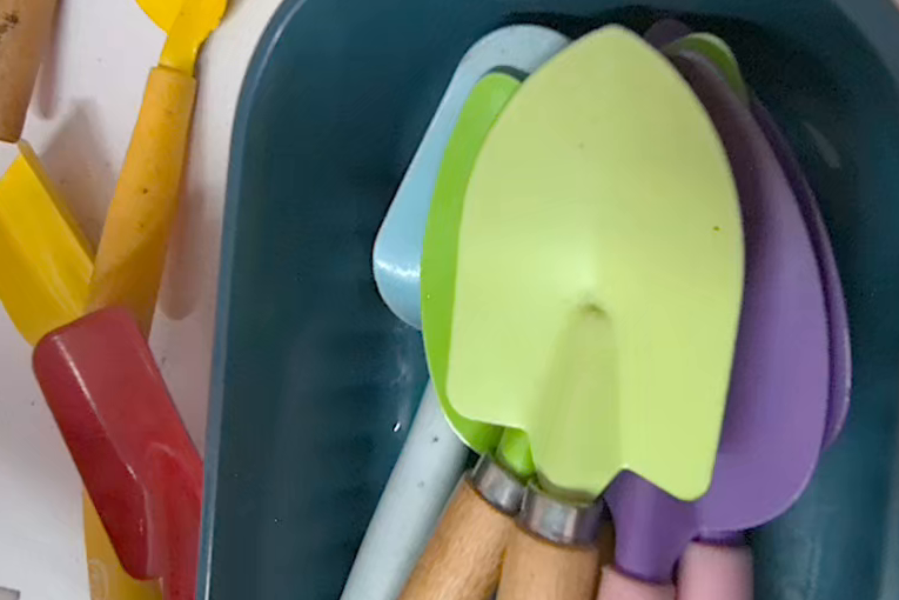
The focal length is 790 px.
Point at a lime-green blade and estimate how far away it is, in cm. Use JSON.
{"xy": [596, 281], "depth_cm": 18.5}
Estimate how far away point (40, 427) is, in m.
0.385
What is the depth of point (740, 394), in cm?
17.2
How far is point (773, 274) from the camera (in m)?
0.166
